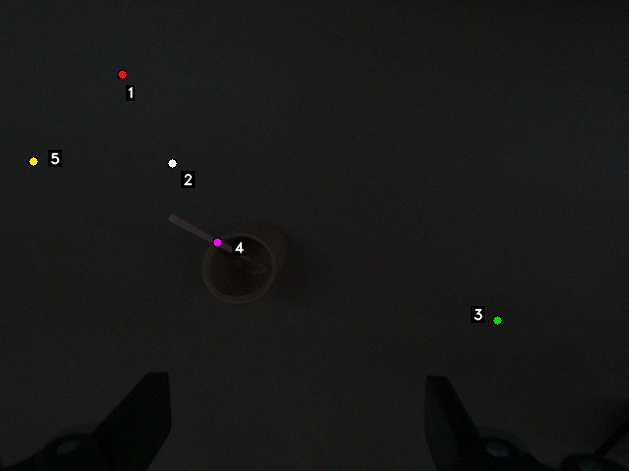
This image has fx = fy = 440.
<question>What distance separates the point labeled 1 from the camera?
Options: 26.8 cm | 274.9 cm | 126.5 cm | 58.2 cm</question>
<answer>58.2 cm</answer>
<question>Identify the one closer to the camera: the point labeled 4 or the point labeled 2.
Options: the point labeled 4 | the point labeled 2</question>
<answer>the point labeled 4</answer>
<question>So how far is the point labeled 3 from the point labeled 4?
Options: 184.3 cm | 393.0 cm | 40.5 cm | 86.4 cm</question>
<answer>40.5 cm</answer>
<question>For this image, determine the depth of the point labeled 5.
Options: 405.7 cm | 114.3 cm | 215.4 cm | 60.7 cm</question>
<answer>60.7 cm</answer>
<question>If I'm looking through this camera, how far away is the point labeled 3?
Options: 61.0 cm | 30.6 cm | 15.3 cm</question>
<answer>61.0 cm</answer>
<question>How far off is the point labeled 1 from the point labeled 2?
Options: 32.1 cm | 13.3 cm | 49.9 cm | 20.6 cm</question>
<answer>13.3 cm</answer>
